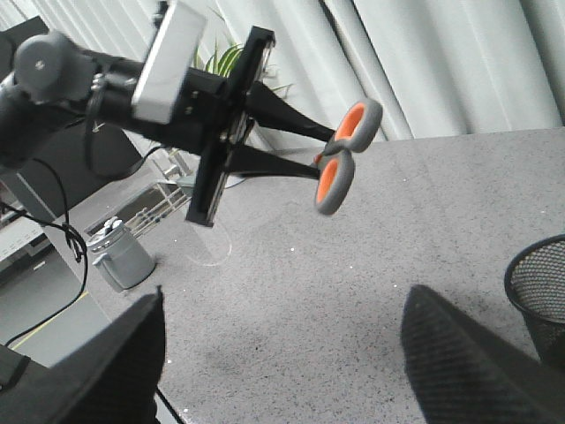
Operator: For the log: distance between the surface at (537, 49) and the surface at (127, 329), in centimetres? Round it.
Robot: Roughly 70 centimetres.
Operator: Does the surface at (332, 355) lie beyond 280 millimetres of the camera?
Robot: yes
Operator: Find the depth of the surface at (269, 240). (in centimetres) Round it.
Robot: It's about 80 centimetres away.
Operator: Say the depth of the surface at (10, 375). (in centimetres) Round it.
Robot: Approximately 44 centimetres.
